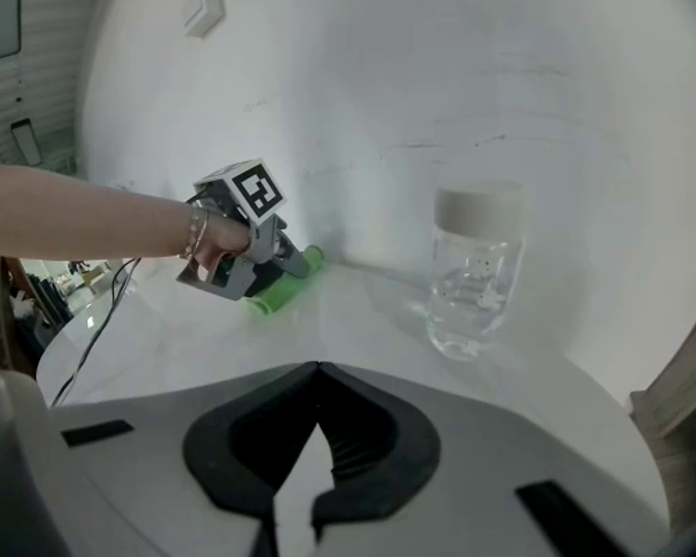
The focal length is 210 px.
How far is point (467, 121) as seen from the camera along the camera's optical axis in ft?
0.676

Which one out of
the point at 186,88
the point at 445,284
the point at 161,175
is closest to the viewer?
the point at 445,284

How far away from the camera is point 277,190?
22.8 centimetres

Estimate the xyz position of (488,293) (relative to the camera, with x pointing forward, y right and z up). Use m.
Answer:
(0.135, 0.098, -0.012)

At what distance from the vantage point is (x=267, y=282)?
27.7 centimetres

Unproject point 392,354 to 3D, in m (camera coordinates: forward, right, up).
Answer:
(0.202, 0.044, -0.075)

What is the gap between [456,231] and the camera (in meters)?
0.130

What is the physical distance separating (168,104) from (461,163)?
2.346 ft

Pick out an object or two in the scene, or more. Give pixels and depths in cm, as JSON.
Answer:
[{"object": "jar", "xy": [471, 272], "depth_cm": 13.5}, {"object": "cloth", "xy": [285, 291], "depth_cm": 30.2}]

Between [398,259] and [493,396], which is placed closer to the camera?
[493,396]

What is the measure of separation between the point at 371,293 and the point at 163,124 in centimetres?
74.1

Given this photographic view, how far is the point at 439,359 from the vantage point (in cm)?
18.7

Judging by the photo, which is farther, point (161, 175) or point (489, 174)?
point (161, 175)

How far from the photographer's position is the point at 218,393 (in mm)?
171

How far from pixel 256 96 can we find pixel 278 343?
16.21 inches

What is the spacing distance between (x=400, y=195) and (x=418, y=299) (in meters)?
0.151

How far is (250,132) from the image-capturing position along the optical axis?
1.042 feet

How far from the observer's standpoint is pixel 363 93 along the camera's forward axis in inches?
8.98
